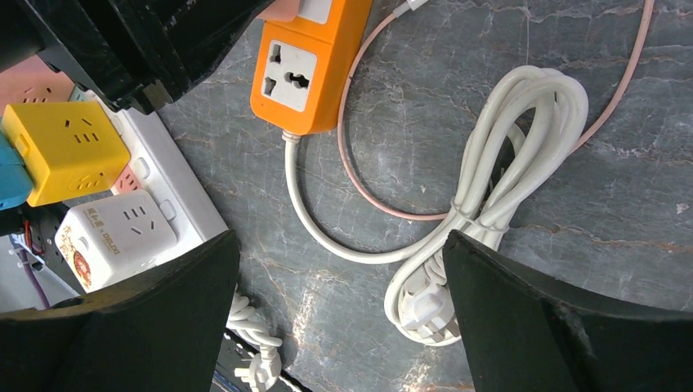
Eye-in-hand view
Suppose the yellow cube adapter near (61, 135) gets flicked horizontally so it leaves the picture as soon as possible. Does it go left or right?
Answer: left
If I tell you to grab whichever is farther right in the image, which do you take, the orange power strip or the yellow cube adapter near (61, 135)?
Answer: the orange power strip
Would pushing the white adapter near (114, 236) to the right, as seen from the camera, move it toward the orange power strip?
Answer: yes
